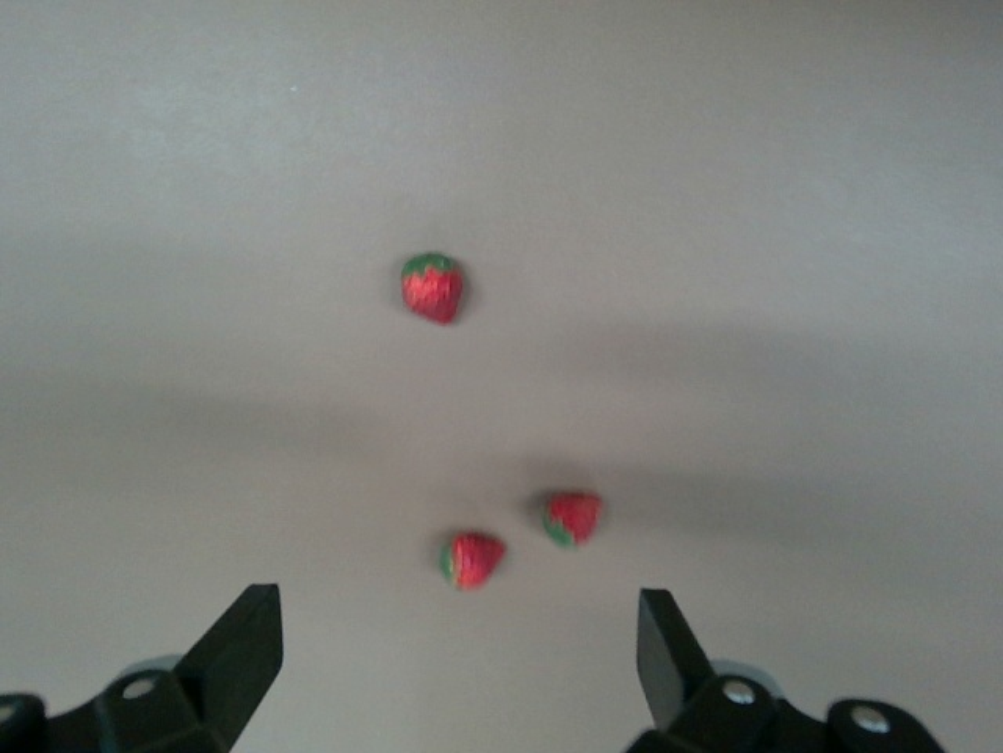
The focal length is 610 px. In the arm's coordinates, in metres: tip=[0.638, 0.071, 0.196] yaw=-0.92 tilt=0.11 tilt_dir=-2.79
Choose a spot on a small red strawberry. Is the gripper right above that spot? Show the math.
Small red strawberry: at (430, 278)
Where the gripper would land: (494, 408)
Offset right in the image ≈ -0.031 m
Offset up in the image ≈ 0.076 m
Image right, in the arm's axes = (cos(yaw), sin(yaw)) = (cos(-0.92), sin(-0.92)) = (0.606, -0.796)
Image up, in the arm's axes = (-sin(yaw), cos(yaw)) = (0.796, 0.606)
Move = offset right · image right + offset up · image up = -0.031 · (0.606, -0.796) + 0.076 · (0.796, 0.606) = (0.042, 0.071) m
New position = tip + move = (0.638, 0.071) + (0.042, 0.071) = (0.680, 0.142) m
Distance to move = √(0.042² + 0.071²) = 0.082 m
Lined up (within 0.02 m)? 0.082 ≥ 0.02, so no
